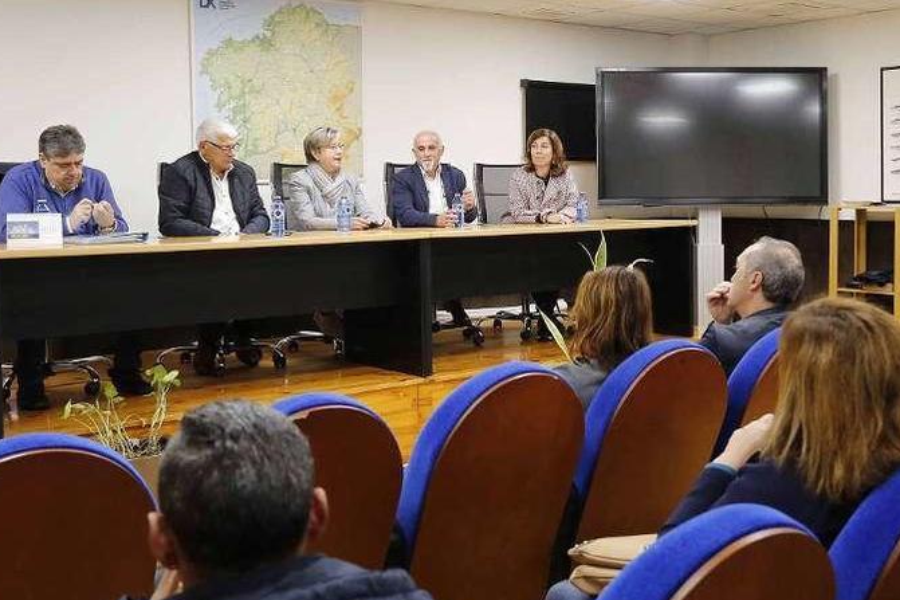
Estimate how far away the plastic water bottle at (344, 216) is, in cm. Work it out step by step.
Opposite edges: (344, 196), (344, 232)
Real size: about 18.3 cm
Apparent size = 232 - 196 = 36 px
Focal length: about 1140 px
Depth = focal length * real size / apparent size = 1140 * 18.3 / 36 = 579.5 cm
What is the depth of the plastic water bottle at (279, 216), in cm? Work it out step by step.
Opposite edges: (277, 195), (278, 237)
Real size: about 19.9 cm
Apparent size = sqrt((278 - 277)^2 + (237 - 195)^2) = 42 px
Depth = focal length * real size / apparent size = 1140 * 19.9 / 42 = 540.1 cm
